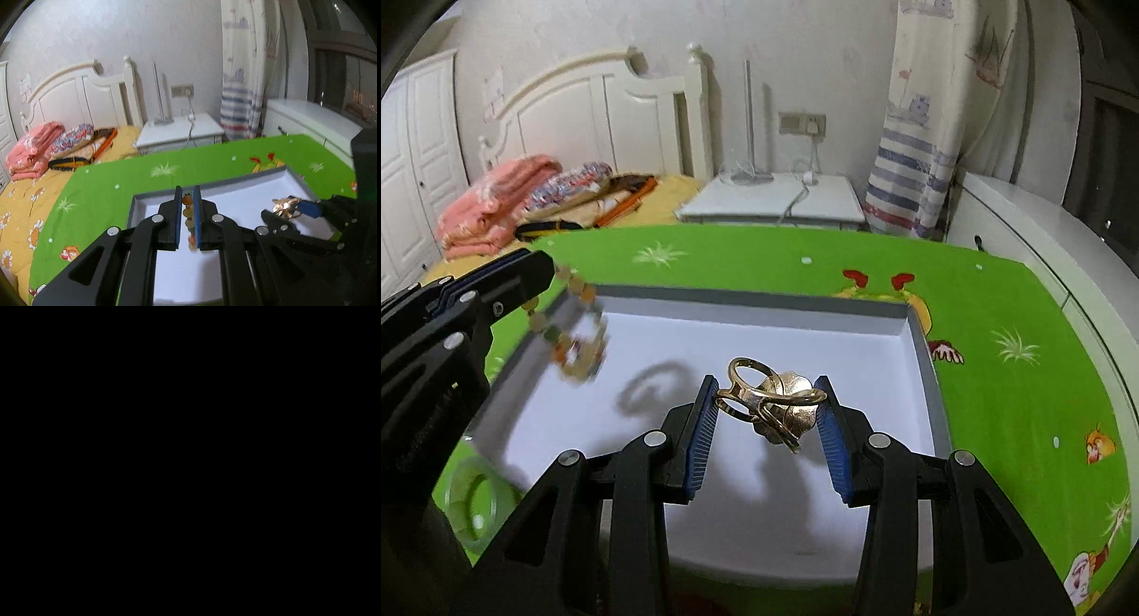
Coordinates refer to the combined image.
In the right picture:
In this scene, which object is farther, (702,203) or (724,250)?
(702,203)

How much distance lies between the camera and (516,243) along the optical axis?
795 millimetres

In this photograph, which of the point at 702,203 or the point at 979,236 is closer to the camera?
the point at 979,236

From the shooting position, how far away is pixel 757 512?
0.125 metres

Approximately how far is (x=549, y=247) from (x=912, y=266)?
19.91 inches

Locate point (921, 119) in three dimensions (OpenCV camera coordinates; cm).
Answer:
(42.4, -51.9, 56.5)

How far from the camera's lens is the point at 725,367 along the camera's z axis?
0.636 feet

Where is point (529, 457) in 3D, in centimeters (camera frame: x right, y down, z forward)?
(-15.9, 9.8, 13.4)

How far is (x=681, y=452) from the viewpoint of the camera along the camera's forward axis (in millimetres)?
73

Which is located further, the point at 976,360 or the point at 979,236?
the point at 979,236

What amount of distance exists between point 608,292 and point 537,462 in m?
0.151

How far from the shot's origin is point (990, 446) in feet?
0.439

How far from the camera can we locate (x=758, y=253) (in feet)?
1.000

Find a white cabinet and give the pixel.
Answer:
[1019,223]

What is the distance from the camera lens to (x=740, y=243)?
0.322m

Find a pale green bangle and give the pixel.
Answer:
(472, 502)

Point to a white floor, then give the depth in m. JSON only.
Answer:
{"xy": [734, 481], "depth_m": 0.137}

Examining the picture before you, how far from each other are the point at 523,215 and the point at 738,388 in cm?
109.1

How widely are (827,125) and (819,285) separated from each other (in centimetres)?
95.0

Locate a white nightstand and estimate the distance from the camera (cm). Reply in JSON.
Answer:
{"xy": [774, 199], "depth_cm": 82.6}

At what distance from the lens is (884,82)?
74.6 centimetres
